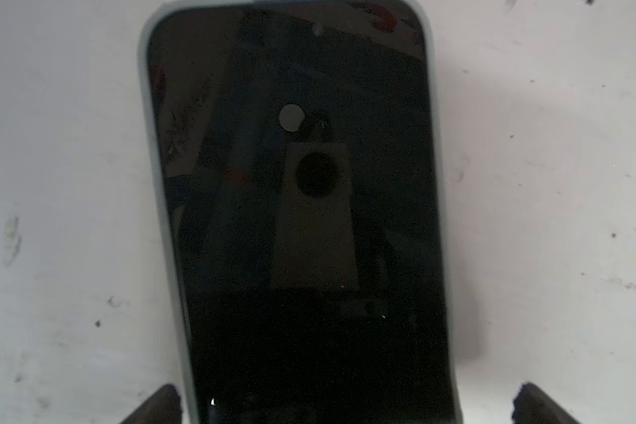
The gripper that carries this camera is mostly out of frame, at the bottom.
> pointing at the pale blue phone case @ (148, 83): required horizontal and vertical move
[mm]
left: 47 mm; up: 75 mm
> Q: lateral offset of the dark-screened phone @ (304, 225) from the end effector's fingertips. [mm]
left: 10 mm
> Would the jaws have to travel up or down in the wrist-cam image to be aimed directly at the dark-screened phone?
up
